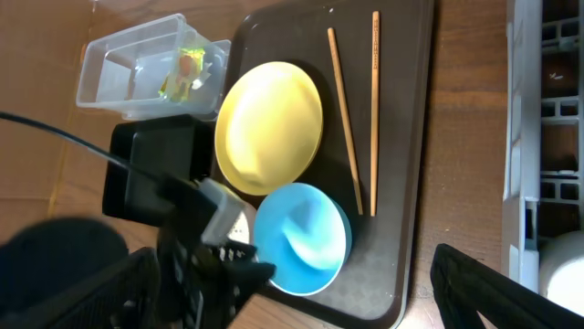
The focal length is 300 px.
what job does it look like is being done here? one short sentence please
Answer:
it looks like dishes and utensils are being tidied up or sorted.
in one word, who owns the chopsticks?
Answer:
unknown
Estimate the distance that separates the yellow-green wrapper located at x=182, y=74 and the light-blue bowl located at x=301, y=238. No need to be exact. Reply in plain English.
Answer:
The estimated distance from the light-blue bowl located at x=301, y=238 to the yellow-green wrapper located at x=182, y=74 is 28 cm.
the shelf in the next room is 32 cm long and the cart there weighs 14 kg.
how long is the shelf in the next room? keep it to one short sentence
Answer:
the shelf is 32 cm long.
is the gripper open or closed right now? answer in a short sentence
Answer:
the gripper looks open.
